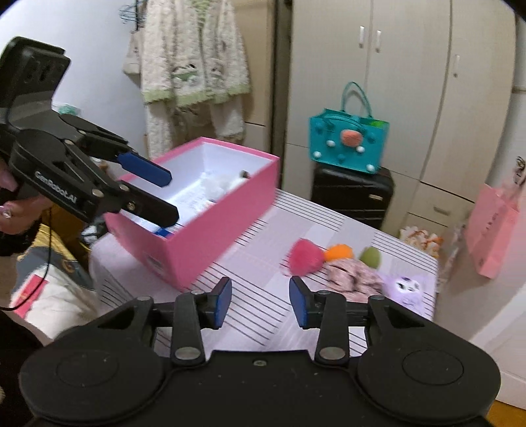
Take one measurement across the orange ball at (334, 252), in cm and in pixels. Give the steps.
True size ~ 4.6 cm
Edge pixels: (323, 254), (352, 250)
Size in pixels = sqrt((352 - 323)**2 + (254 - 250)**2) = 29 px
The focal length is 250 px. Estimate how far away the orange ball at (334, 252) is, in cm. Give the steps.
Depth = focal length * true size / size in pixels = 250 * 4.6 / 29 = 39.7 cm
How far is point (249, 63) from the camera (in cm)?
106.8
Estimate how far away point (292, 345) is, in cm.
28.2
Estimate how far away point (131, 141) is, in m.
1.388
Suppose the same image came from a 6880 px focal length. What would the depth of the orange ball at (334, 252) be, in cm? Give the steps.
Depth = focal length * true size / size in pixels = 6880 * 4.6 / 29 = 1091.3 cm
